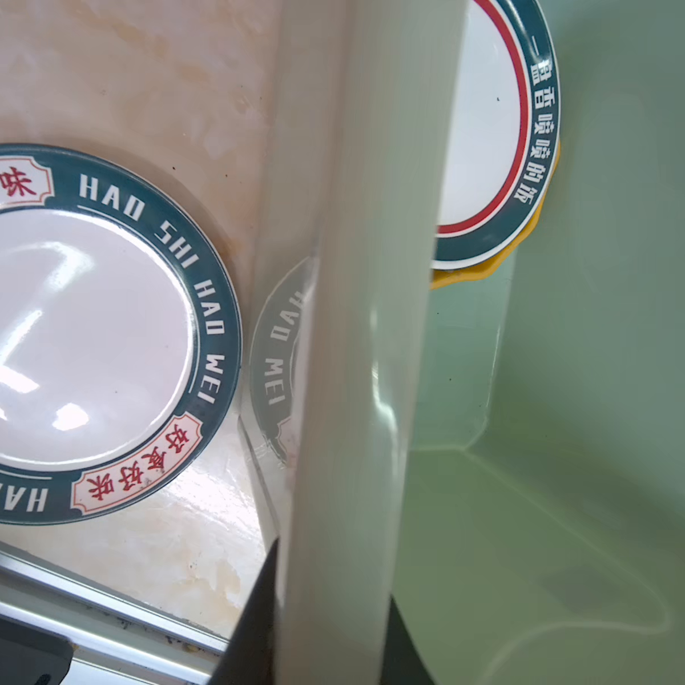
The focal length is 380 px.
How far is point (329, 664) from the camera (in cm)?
5.5
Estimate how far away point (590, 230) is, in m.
0.25
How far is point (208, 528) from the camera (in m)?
0.26
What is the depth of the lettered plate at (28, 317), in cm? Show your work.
Real size ≈ 17.9 cm
Edges: (26, 145), (26, 523)
Size in the image = 523 − 145 = 378 px
Depth = focal length × real size / size in the image = 380 × 17.9 / 378 = 18.0 cm
